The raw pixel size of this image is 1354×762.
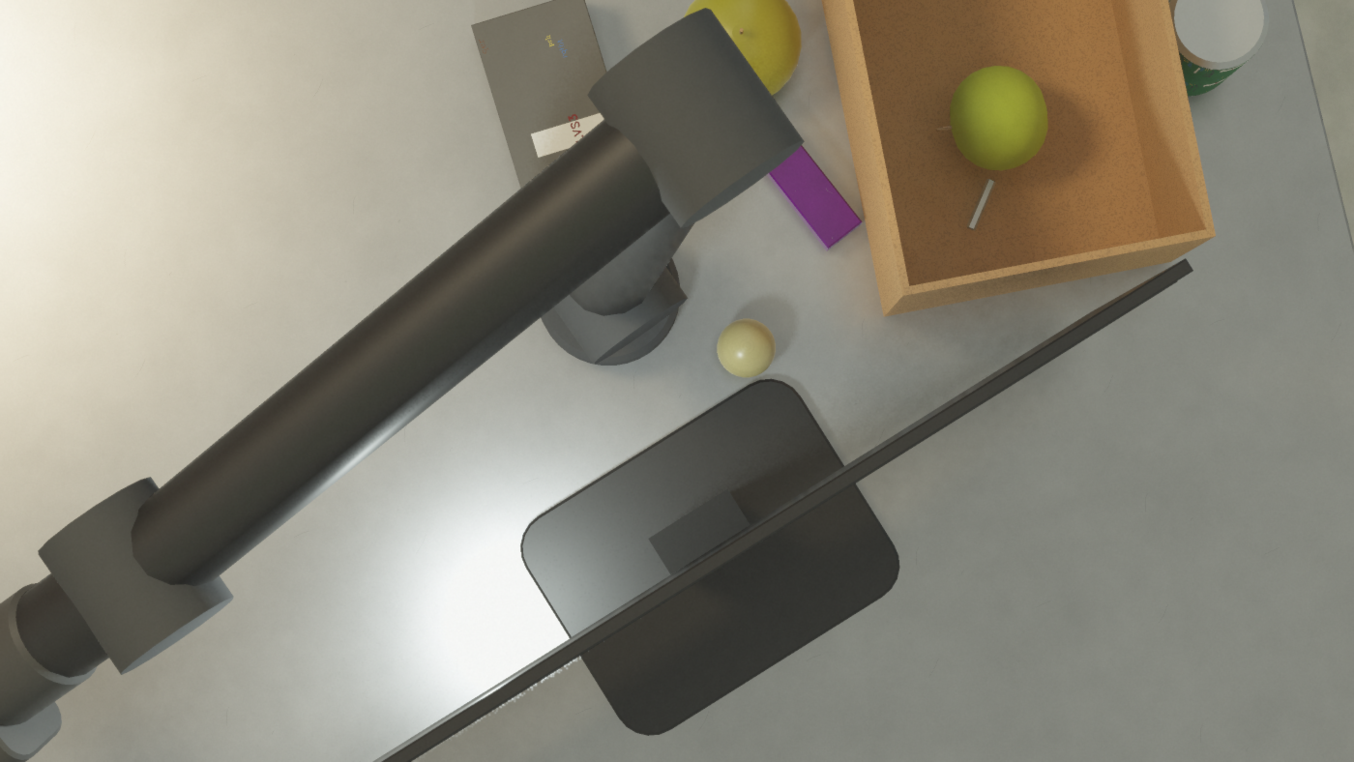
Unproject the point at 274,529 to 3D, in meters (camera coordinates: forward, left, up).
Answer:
(1.594, 0.215, -0.079)

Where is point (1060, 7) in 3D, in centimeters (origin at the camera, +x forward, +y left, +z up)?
(204.7, -26.3, 25.6)

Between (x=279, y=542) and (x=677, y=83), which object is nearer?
(x=677, y=83)

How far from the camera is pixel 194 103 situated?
204.6 cm

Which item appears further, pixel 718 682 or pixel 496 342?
pixel 718 682

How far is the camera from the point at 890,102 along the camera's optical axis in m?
2.043

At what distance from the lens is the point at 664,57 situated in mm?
1436

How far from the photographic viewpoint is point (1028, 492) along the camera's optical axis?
2.031 meters

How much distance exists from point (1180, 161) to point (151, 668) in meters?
0.766

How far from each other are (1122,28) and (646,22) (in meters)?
0.324

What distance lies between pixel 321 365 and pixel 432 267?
83mm

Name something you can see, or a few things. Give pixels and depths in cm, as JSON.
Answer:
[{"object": "can", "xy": [1216, 38], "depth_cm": 192.6}]

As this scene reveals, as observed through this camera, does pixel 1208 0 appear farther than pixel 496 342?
Yes

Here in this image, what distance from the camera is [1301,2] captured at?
288.0 centimetres

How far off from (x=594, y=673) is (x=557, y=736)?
5.1 cm

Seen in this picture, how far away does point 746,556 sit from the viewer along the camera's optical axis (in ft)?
6.622

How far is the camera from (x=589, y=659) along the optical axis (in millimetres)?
2015

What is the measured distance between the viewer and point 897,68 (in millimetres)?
2044
